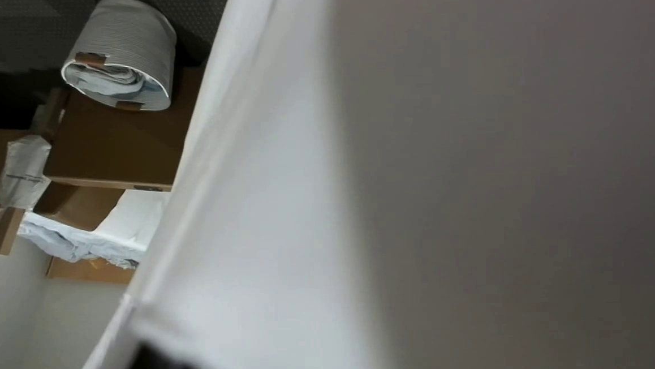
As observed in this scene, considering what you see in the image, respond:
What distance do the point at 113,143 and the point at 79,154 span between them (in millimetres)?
155

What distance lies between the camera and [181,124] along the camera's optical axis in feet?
5.63

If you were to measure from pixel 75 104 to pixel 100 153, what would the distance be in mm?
288

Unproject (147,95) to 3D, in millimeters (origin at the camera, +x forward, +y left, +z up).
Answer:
(1656, 721, 357)

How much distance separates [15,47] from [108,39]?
2.583ft

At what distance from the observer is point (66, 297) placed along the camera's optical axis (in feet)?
12.17

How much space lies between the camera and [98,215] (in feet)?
6.35

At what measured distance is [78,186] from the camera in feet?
5.98

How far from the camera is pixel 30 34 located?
5.861 ft

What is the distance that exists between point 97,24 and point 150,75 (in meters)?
0.26

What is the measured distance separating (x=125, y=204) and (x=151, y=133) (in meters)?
0.48

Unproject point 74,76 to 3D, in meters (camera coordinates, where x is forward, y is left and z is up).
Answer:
(1.559, 0.953, 0.409)

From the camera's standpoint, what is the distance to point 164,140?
1704 mm

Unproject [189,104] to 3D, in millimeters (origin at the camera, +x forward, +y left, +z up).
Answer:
(1743, 583, 335)

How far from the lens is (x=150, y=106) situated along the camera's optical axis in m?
1.72

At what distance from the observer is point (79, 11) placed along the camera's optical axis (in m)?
1.62

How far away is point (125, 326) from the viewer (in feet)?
0.29

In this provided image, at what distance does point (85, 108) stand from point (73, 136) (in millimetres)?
133
